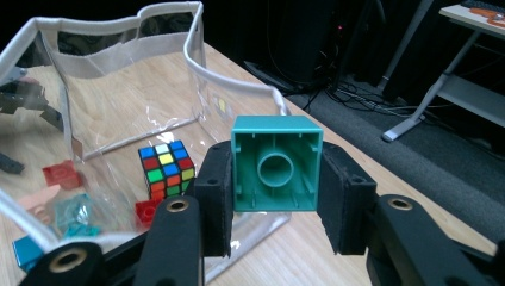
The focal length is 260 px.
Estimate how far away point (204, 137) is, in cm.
43.6
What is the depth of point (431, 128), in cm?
178.7
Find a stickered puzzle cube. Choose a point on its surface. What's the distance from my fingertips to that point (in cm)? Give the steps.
Where the fingertips would meet: pixel (272, 158), depth ≈ 11.2 cm
Stickered puzzle cube: pixel (167, 162), depth ≈ 31.1 cm
Forward = object depth - fingertip depth = 31.1 - 11.2 = 19.9 cm
Right of the fingertips ≈ -11.1 cm
Down from the fingertips ≈ 1.7 cm
Straight-line distance = sqrt(forward^2 + right^2 + down^2) = sqrt(19.9^2 + (-11.1)^2 + 1.7^2) = 22.8 cm
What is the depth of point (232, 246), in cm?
30.7
